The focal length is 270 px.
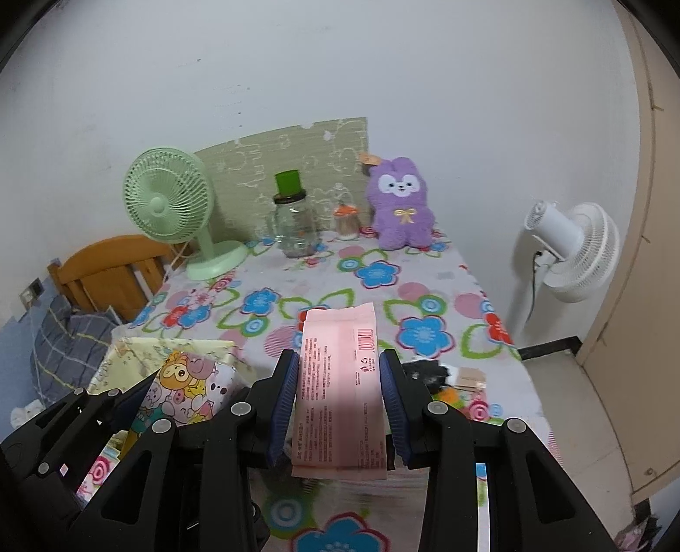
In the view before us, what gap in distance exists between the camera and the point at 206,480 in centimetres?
4.5

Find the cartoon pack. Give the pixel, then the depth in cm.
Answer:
[188, 388], 10.4 cm

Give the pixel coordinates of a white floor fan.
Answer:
(576, 253)

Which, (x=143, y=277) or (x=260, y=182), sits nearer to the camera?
(x=260, y=182)

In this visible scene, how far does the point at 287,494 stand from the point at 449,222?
71.2 centimetres

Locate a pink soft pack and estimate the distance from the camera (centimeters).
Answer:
(340, 392), 11.1 centimeters

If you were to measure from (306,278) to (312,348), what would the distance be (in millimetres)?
392

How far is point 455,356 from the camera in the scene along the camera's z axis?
315mm

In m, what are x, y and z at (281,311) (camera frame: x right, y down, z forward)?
(-0.099, 0.059, 0.441)

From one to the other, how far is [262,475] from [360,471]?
0.644 feet

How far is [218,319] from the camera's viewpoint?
44.4 cm

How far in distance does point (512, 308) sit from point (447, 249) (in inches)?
21.22

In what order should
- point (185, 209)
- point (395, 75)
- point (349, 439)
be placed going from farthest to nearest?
point (395, 75) > point (185, 209) > point (349, 439)

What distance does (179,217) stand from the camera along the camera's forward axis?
459mm

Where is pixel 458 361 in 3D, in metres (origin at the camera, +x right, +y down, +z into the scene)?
(0.152, 0.108, 0.306)

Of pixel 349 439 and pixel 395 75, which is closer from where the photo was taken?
pixel 349 439

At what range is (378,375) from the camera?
0.114 m

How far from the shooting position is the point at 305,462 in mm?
91

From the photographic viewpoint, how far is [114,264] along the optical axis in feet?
2.383

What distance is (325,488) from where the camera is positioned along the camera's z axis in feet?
0.647
